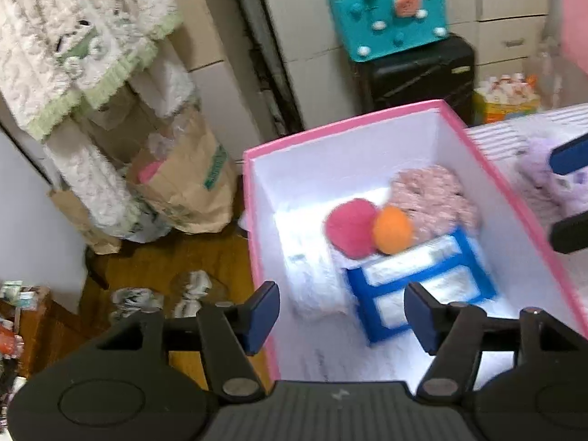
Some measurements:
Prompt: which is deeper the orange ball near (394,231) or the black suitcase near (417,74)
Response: Probably the black suitcase.

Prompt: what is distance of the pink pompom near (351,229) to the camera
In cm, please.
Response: The depth is 33.4 centimetres.

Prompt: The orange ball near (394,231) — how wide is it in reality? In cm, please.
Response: 4.1 centimetres or so.

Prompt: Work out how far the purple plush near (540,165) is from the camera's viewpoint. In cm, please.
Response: 35.5 centimetres or so.

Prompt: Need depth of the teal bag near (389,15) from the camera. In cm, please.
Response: 75.6 centimetres or so.

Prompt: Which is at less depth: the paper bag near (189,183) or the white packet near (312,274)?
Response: That would be the white packet.

